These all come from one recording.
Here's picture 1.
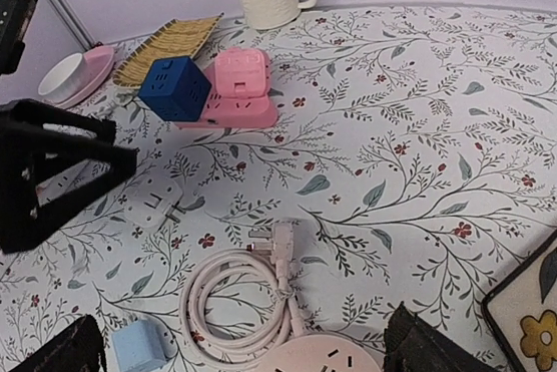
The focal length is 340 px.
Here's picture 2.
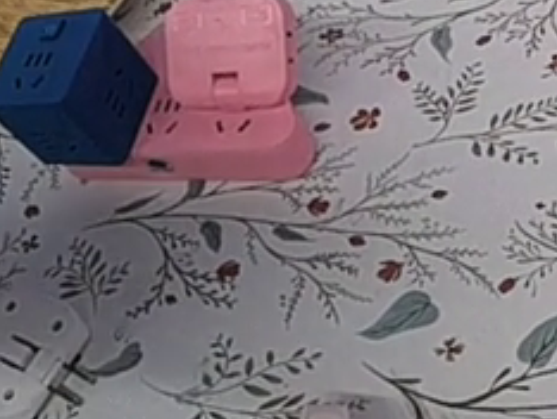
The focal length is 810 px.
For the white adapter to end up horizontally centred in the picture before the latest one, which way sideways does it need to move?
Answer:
Right
